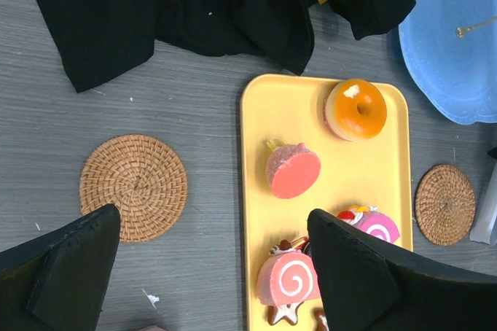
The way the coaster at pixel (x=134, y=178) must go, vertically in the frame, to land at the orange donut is up.
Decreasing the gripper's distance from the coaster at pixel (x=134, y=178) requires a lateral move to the left.
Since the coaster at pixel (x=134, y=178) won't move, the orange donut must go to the left in the image to meet it.
